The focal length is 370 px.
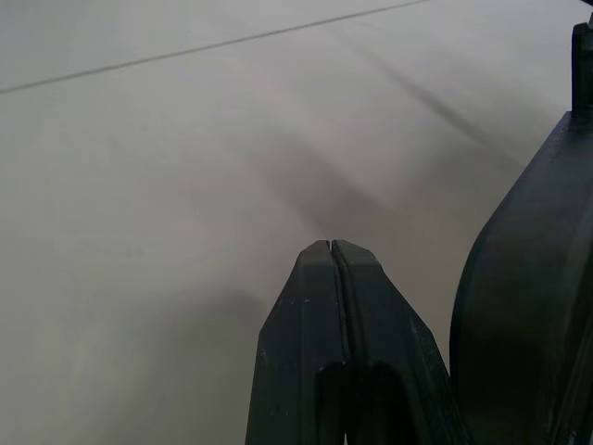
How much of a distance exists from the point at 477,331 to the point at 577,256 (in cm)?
2.5

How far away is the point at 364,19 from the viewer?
0.29 meters

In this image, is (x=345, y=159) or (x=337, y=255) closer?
(x=337, y=255)

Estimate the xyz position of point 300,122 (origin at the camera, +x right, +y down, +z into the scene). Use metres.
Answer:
(0.002, -0.053, 0.193)

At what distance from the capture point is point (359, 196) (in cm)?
16.7

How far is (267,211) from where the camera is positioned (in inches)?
5.95

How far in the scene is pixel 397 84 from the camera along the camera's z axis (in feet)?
0.80

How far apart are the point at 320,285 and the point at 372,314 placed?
1.1 cm

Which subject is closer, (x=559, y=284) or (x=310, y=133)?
(x=559, y=284)

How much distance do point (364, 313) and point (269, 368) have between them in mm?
19

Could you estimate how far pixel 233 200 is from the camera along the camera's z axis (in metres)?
0.15

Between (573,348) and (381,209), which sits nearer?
(573,348)

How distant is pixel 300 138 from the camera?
18.5cm

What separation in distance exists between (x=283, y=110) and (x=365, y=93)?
6.3 centimetres

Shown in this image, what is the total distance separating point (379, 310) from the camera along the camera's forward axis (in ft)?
0.21

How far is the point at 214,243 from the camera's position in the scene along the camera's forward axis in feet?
0.45

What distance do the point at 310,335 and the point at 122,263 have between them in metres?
0.09

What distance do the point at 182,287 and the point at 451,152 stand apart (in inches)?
6.47

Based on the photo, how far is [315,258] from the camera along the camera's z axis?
0.08 m

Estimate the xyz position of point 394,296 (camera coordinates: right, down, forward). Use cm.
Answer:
(1.8, 1.4, 6.9)

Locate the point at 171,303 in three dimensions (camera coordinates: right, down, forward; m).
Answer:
(-0.040, 0.025, 0.116)
